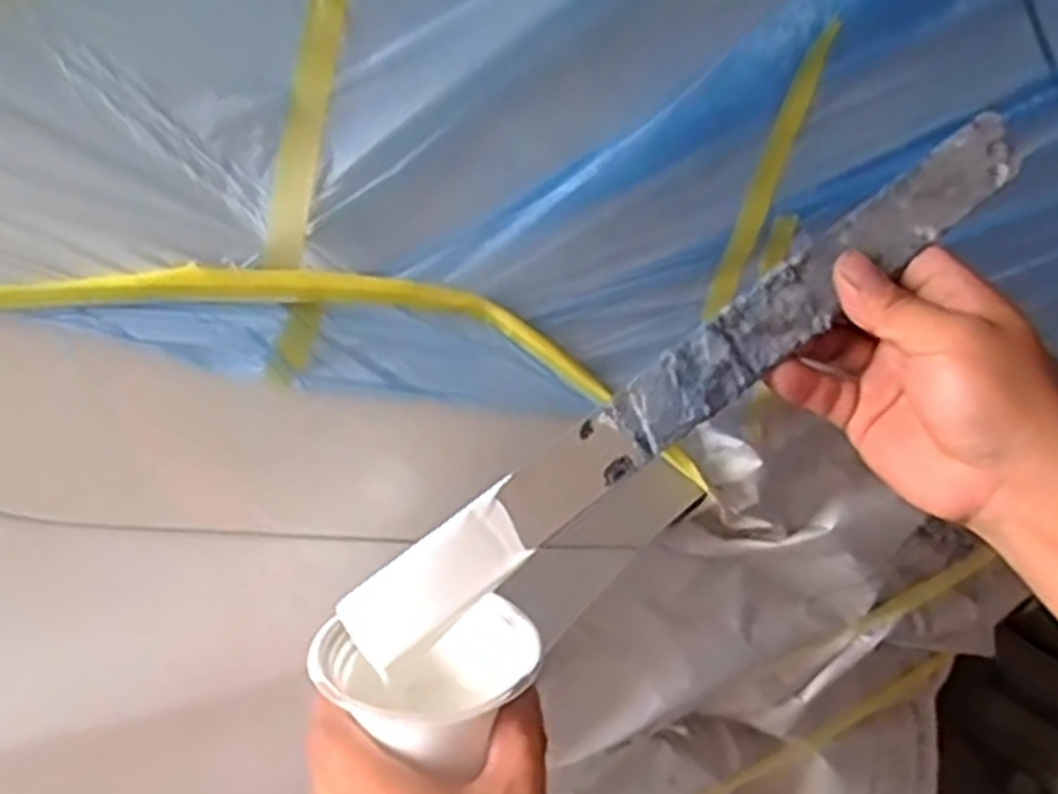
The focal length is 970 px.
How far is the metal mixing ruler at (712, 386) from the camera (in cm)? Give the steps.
Edges: (371, 666), (1018, 166)
True span ≈ 33.5 cm
Span in pixels = √((1018 - 371)² + (666 - 166)²) = 818 px
Distance = focal length × true span / span in pixels = 970 × 33.5 / 818 = 39.7 cm
